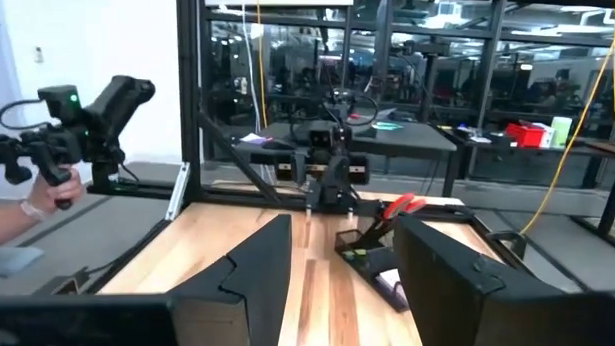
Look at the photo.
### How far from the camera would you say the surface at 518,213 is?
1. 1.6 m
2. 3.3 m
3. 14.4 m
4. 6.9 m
2. 3.3 m

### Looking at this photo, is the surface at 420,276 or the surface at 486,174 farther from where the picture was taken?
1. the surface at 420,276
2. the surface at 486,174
2. the surface at 486,174

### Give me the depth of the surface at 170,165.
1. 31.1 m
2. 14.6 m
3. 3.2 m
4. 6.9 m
3. 3.2 m

